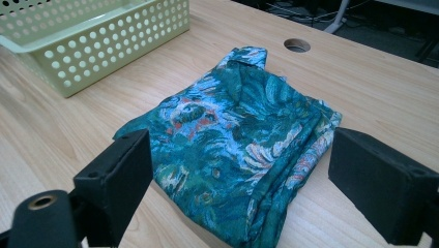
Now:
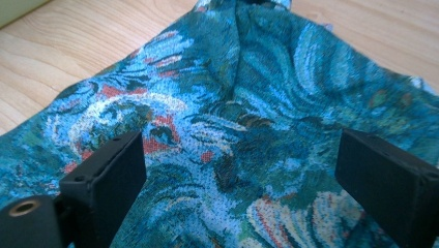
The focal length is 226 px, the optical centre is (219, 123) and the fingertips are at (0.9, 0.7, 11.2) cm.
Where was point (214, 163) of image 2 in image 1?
[232, 128]
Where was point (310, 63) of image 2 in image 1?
[272, 91]
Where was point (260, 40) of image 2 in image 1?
[251, 82]
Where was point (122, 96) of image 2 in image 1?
[191, 102]
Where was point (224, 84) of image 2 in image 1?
[235, 99]
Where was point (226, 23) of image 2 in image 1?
[235, 74]
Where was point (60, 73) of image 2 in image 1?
[148, 95]
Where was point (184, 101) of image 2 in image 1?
[218, 105]
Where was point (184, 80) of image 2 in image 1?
[217, 97]
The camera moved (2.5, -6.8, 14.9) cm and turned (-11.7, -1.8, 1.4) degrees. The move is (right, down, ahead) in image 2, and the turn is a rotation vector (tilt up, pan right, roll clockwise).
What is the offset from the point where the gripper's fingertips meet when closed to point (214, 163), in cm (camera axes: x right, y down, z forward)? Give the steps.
In image 1: (232, 128)
Lens distortion: small
With the camera's turn undone = (232, 128) rotated by (11.7, 1.8, -1.4) degrees = (239, 81)
Shift in y = 81 − 163 = -82 px
Pixels from centre = 81 − 123 = -42 px
Depth = (focal length × move down − pixels from centre × move ahead) ÷ shift = (226 × (-6.8) − (-42) × 14.9) ÷ (-82) = (-1536.8 − (-625.8)) ÷ (-82) = -911 ÷ (-82) = 11.1 cm
Right of the camera = (x − centre x) × depth ÷ focal length = (214 − 219) × 11.1 ÷ 226 = -0.2 cm
Down from the camera = (y − centre y) × depth ÷ focal length = (163 − 123) × 11.1 ÷ 226 = 2.0 cm
Offset = (right, down, depth) − fingertips = (-0.2, 2.0, 11.1) − (0.9, 0.7, 11.2) = (-1.1, 1.3, -0.1) cm
Between the fingers? maybe
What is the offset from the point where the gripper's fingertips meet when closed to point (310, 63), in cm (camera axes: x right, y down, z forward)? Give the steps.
In image 1: (272, 91)
Lens distortion: small
With the camera's turn undone = (272, 91) rotated by (11.7, 1.8, -1.4) degrees = (281, 40)
Shift in x = 281 − 310 = -29 px
Pixels from centre = 281 − 219 = 62 px
Depth = (focal length × move right − pixels from centre × move ahead) ÷ shift = (226 × 2.5 − 62 × 14.9) ÷ (-29) = (565 − 923.8) ÷ (-29) = -358.8 ÷ (-29) = 12.4 cm
Right of the camera = (x − centre x) × depth ÷ focal length = (310 − 219) × 12.4 ÷ 226 = 5.0 cm
Down from the camera = (y − centre y) × depth ÷ focal length = (63 − 123) × 12.4 ÷ 226 = -3.3 cm
Offset = (right, down, depth) − fingertips = (5.0, -3.3, 12.4) − (0.9, 0.7, 11.2) = (4.1, -4.0, 1.2) cm
Between the fingers? no
